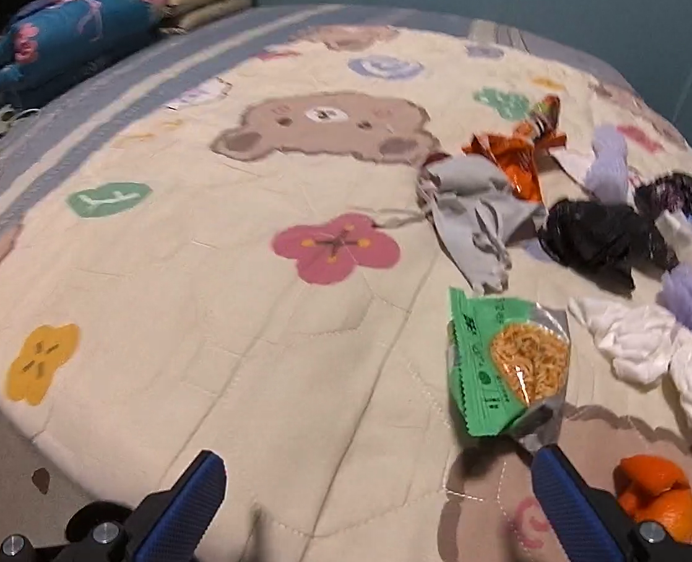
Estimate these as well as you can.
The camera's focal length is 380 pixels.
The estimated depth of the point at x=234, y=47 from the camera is 84.1cm.
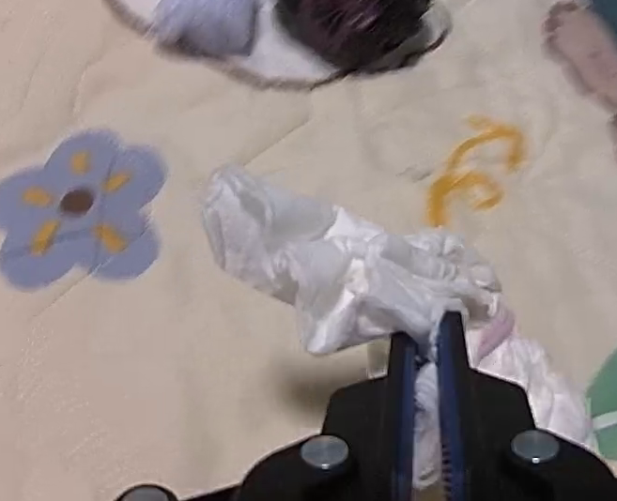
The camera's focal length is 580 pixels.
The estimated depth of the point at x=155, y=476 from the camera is 16.8cm.
